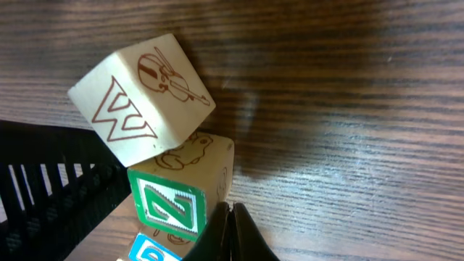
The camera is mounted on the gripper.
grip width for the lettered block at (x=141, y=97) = 3.8 cm
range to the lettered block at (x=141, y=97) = 6.2 cm
